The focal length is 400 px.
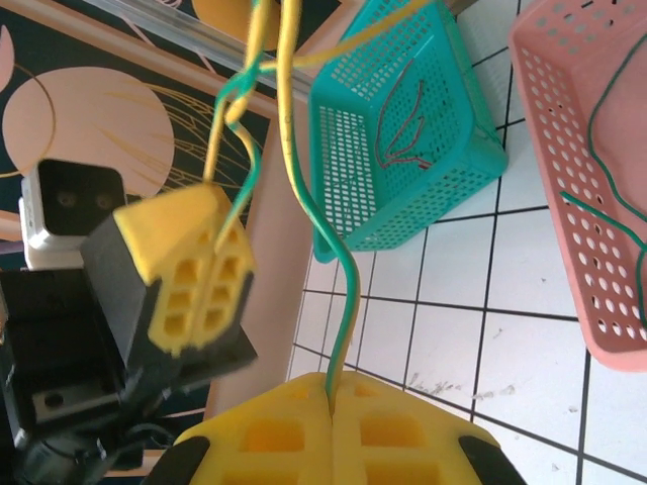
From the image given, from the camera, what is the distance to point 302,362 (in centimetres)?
69.1

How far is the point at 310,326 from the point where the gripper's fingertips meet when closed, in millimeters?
612

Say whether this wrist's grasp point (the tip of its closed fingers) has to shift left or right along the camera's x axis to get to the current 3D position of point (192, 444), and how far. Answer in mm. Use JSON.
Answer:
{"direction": "left", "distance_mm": 22}

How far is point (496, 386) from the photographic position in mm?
369

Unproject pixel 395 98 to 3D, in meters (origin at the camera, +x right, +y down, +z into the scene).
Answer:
(0.113, -0.232, 0.623)

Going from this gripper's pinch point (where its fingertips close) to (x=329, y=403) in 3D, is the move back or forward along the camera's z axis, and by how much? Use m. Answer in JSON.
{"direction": "back", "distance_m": 0.019}

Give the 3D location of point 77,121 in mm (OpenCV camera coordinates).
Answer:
(-410, -208, 659)

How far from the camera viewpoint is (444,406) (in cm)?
41.4

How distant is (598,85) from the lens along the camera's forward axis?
346 millimetres

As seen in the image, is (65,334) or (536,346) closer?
(65,334)

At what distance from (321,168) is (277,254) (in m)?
0.273

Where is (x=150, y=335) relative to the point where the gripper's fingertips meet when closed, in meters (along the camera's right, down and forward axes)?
(-0.065, -0.002, 0.051)

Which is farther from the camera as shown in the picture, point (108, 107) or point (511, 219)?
point (108, 107)

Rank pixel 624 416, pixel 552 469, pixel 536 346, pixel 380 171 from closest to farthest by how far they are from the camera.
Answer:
pixel 624 416 → pixel 552 469 → pixel 536 346 → pixel 380 171

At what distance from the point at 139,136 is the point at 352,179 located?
399mm

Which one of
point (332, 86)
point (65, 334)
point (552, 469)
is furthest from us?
point (332, 86)

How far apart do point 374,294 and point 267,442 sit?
0.499 metres

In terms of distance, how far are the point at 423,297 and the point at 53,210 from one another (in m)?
0.389

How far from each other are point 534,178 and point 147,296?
0.373 metres

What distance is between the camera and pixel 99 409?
0.155m

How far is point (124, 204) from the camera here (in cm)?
22.0

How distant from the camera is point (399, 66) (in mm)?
622

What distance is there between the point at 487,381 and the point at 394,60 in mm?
487

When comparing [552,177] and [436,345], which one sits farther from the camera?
[436,345]

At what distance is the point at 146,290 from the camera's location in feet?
0.442

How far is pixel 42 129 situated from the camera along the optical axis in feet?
2.084

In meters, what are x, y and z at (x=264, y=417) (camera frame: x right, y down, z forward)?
(-0.010, 0.030, 0.070)
